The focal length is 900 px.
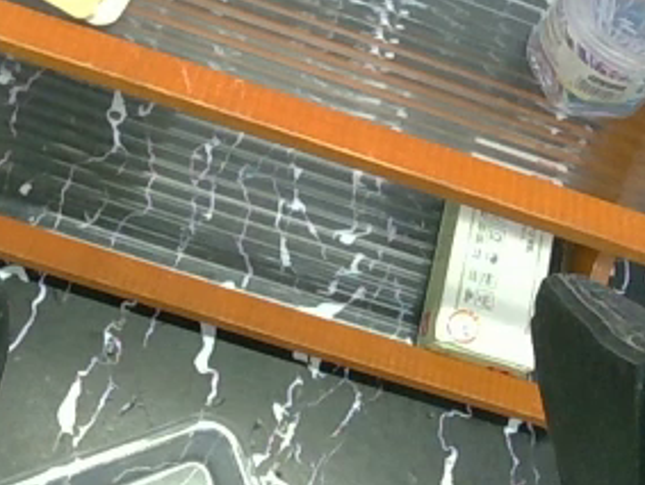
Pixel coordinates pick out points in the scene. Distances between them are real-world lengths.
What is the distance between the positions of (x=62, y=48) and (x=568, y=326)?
0.264 meters

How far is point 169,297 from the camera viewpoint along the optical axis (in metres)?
0.456

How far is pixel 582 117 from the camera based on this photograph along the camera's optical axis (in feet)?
1.273

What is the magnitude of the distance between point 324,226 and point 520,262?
0.111m

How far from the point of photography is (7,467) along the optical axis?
0.438 metres

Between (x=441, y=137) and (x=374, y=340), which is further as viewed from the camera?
(x=374, y=340)

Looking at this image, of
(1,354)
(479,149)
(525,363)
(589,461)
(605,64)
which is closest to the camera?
(589,461)

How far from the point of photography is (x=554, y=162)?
1.256 feet

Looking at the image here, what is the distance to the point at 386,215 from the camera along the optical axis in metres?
0.524

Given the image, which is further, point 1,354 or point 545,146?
point 545,146

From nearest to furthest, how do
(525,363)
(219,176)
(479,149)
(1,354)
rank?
1. (1,354)
2. (479,149)
3. (525,363)
4. (219,176)

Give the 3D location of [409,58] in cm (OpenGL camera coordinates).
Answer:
(3.8, 8.0, -38.6)

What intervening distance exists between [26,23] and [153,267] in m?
0.156

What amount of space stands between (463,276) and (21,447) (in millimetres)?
238

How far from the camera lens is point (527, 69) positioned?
1.292ft

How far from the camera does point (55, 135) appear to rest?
499mm

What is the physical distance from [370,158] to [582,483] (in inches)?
9.36

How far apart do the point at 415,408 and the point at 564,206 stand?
0.168 metres

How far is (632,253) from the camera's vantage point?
1.211ft

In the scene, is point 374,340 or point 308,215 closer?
point 374,340

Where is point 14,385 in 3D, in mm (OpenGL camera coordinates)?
(-153, -71, -451)

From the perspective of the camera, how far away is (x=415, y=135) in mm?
373

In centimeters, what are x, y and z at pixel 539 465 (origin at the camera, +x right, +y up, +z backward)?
(11.7, -12.0, -49.3)
